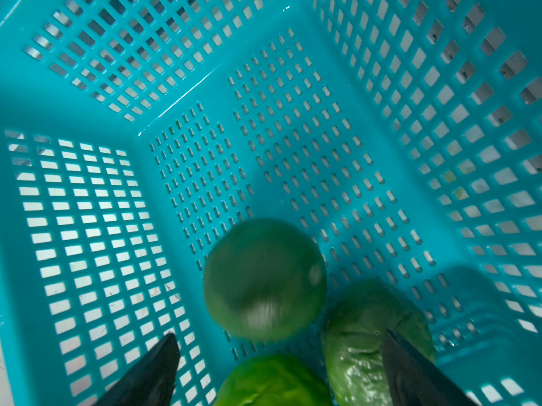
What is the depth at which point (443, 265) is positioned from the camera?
14.7 cm

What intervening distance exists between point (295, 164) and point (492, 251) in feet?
0.426

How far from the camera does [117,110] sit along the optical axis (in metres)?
0.214

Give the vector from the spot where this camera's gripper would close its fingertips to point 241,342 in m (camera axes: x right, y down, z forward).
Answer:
(-0.026, 0.055, 0.094)

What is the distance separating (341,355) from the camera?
0.113m

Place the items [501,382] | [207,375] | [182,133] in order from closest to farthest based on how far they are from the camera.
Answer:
1. [501,382]
2. [207,375]
3. [182,133]

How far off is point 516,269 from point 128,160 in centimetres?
28.9

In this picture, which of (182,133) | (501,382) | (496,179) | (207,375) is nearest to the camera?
(496,179)

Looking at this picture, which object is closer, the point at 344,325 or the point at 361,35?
the point at 344,325

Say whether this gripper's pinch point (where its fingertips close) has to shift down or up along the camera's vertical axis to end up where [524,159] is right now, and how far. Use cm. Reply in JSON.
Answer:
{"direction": "up", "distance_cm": 6.9}

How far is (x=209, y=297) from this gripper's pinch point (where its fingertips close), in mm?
55

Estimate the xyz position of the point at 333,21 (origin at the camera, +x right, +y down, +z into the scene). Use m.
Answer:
(0.043, -0.117, 0.161)

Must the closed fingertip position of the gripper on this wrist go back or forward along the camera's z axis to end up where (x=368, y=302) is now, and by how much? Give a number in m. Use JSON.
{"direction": "forward", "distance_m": 0.025}

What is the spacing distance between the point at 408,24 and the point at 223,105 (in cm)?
14.7

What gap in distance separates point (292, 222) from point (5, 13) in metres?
0.214

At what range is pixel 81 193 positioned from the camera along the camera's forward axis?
0.179 m

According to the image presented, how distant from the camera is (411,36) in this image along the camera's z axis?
108 millimetres

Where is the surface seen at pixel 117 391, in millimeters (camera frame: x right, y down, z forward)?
(-44, 51, 65)

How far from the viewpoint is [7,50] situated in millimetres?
155

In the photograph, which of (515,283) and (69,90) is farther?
(69,90)

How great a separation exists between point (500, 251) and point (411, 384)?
0.306ft

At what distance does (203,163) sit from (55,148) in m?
0.106

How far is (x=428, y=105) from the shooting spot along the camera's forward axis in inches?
4.60

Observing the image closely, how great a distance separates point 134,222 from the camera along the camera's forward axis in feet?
0.643

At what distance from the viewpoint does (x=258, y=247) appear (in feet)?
0.413

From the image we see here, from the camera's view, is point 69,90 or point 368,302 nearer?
point 368,302

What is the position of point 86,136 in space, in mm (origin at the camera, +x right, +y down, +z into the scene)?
(-155, -52, 198)
